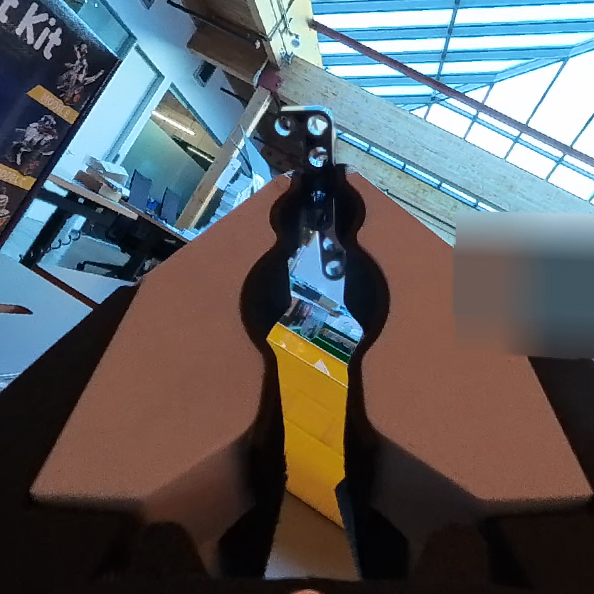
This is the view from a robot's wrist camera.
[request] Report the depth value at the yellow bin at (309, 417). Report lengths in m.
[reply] The depth is 0.508 metres.
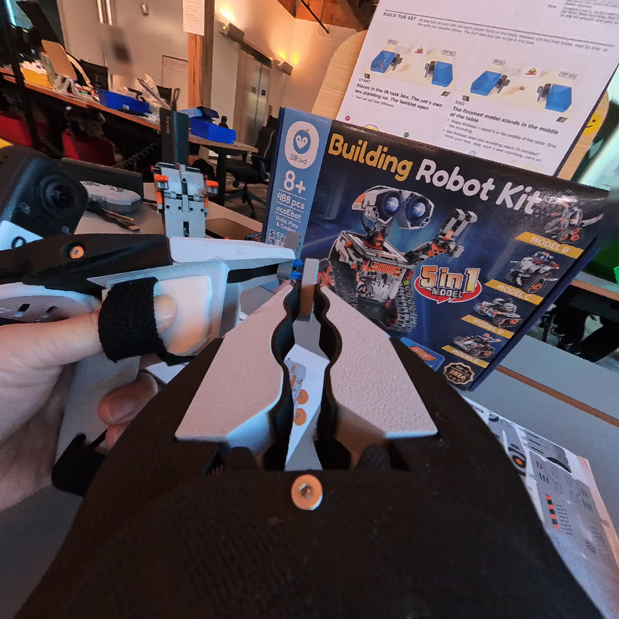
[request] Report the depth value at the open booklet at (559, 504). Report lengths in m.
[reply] The depth is 0.220 metres.
